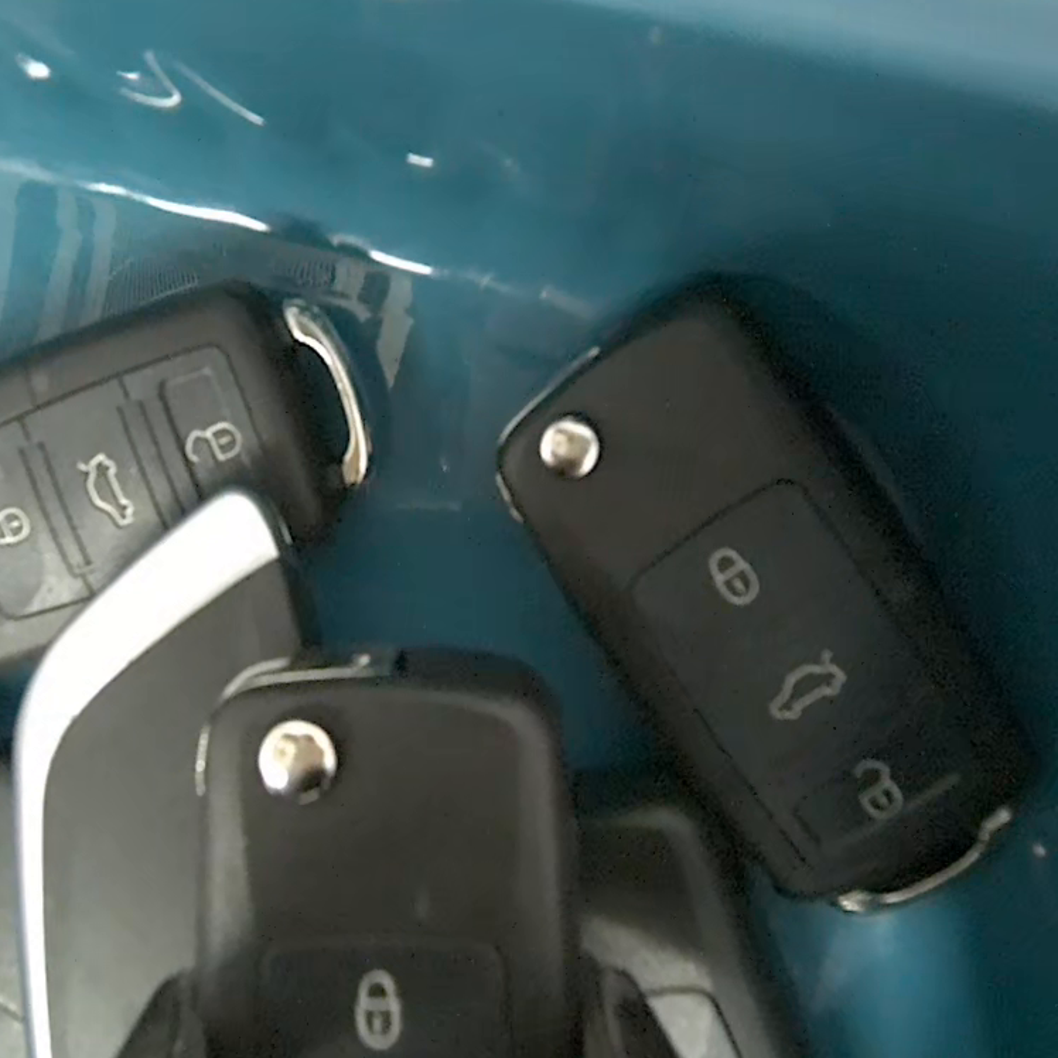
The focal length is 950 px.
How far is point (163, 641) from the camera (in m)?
0.10
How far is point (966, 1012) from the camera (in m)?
0.11
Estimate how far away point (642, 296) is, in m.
0.11
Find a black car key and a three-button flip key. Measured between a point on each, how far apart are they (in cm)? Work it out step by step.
Black car key: pixel (714, 528), depth ≈ 10.1 cm
Three-button flip key: pixel (385, 975), depth ≈ 7.7 cm
Gap in the image plane ≈ 4.8 cm
Depth gap = 10.1 - 7.7 = 2.4 cm
Distance = √(gap in the image plane² + depth gap²) = √(4.8² + 2.4²) = 5.4 cm
